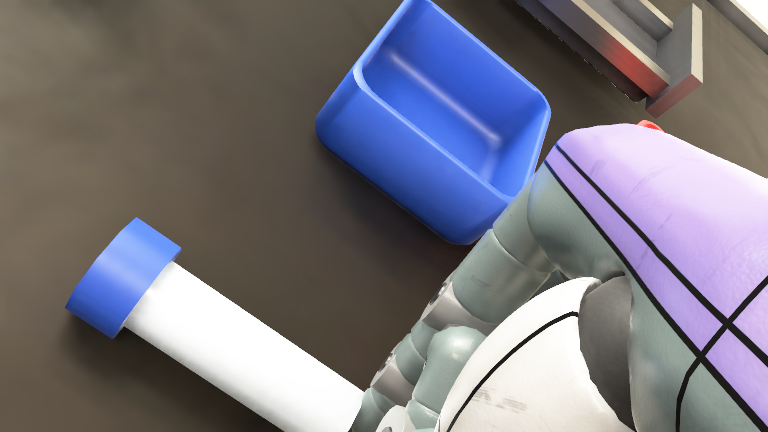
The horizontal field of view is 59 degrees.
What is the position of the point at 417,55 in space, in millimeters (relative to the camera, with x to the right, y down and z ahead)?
(14, -68, 284)

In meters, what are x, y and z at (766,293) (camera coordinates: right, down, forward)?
(0.037, 0.008, 0.066)

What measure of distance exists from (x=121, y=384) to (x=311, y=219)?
0.081m

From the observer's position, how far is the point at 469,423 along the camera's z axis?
0.094 m

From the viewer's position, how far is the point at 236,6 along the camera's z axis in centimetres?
25.7

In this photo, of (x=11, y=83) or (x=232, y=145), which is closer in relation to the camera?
(x=11, y=83)

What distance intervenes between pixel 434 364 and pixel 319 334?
0.067 meters

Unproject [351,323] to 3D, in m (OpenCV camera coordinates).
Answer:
(-0.010, 0.033, 0.209)

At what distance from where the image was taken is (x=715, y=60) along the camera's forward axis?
1.719 feet

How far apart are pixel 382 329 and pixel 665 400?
0.148 meters

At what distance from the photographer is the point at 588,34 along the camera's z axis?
0.353 m

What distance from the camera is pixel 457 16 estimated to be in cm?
34.4

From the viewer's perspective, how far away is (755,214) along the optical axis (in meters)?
0.075

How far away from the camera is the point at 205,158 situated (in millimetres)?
212

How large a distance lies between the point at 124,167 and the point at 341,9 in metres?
0.136

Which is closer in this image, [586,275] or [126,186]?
[586,275]

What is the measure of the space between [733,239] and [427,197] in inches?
6.49

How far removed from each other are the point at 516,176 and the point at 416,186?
0.135ft

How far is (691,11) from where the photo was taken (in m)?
0.397

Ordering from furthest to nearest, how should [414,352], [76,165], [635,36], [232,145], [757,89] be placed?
1. [757,89]
2. [635,36]
3. [232,145]
4. [76,165]
5. [414,352]

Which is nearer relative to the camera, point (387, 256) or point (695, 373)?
point (695, 373)

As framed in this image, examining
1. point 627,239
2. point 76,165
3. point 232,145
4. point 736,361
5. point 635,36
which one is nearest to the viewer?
point 736,361

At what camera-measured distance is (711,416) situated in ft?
0.207
